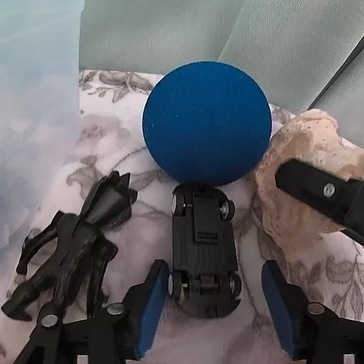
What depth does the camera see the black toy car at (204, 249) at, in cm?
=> Approx. 12.3 centimetres.
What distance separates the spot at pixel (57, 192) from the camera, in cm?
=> Approx. 14.6 centimetres.
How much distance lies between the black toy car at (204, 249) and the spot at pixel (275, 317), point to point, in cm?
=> Approx. 5.4 centimetres.
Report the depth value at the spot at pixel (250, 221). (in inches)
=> Approx. 6.1 inches.
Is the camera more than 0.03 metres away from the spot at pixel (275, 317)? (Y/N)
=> Y.
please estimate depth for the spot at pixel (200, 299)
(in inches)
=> Approx. 4.2 inches.
